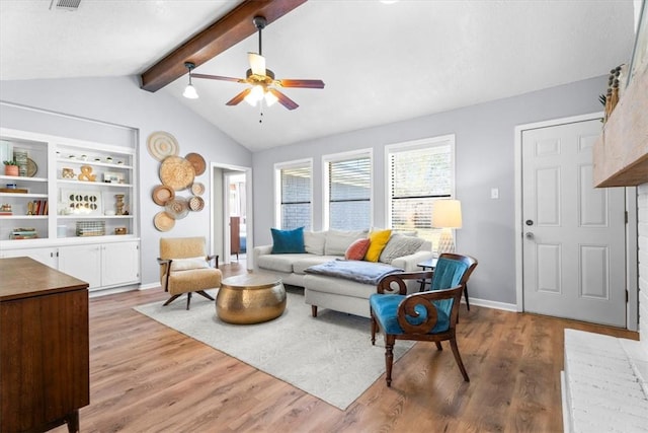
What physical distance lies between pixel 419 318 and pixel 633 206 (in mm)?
2538

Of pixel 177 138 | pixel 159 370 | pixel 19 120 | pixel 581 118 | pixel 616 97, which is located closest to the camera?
pixel 616 97

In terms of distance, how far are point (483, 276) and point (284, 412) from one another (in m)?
2.96

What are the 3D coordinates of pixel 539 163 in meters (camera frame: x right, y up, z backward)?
(2.39, 0.59, -3.34)

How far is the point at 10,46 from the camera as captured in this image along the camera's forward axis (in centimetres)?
286

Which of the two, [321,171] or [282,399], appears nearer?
[282,399]

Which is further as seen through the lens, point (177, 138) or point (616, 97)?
point (177, 138)

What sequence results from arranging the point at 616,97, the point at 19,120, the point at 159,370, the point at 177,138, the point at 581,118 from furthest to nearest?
the point at 177,138
the point at 19,120
the point at 581,118
the point at 159,370
the point at 616,97

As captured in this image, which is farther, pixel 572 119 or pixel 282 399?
pixel 572 119

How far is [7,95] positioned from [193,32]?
235 centimetres

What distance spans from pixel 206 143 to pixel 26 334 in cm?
475

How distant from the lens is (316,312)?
130 inches

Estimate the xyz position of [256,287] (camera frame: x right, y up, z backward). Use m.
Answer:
(-0.67, -0.71, -3.00)

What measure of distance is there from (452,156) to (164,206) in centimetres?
445

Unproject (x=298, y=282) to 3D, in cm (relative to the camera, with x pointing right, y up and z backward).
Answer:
(-36, -92, -420)

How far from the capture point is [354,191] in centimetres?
500

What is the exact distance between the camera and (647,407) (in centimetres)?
129

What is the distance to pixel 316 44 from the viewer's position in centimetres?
340

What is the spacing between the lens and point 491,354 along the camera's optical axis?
2406mm

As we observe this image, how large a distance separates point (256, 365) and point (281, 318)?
96cm

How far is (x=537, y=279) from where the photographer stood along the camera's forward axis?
133 inches

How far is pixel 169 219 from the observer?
497 centimetres

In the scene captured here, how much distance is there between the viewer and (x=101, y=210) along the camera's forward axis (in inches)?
178
